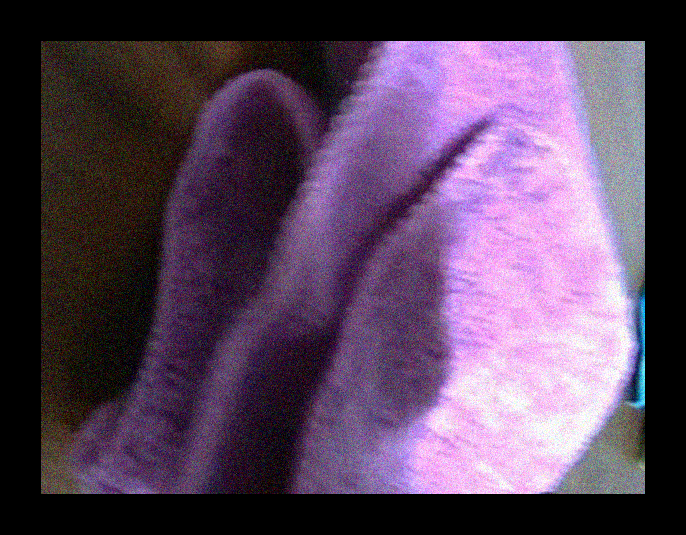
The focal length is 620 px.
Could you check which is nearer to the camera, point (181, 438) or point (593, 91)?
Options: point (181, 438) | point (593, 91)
point (181, 438)
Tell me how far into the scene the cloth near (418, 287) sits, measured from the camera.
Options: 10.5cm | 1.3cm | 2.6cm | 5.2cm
10.5cm
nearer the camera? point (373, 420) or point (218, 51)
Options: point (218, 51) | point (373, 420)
point (373, 420)
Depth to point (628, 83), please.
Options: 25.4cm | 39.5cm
39.5cm
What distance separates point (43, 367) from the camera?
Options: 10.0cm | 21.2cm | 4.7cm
10.0cm
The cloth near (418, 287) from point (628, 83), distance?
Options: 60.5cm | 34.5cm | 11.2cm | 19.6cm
34.5cm
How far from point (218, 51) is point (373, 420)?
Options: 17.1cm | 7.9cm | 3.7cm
7.9cm
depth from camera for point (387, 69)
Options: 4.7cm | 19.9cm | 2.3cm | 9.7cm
9.7cm
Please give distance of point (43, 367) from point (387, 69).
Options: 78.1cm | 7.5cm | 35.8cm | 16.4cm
7.5cm
